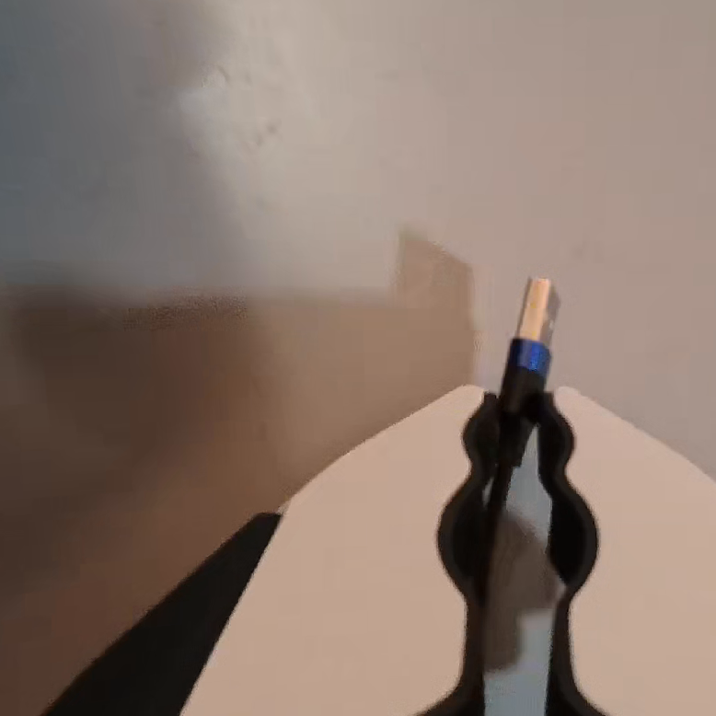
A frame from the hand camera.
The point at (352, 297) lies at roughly 17.0 cm from the camera.
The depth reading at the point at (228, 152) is 18.3 cm.
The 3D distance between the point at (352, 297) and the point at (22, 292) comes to 6.6 cm.
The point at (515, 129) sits 18.4 cm from the camera.
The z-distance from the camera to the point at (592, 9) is 19.5 cm.
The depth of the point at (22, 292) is 17.3 cm.
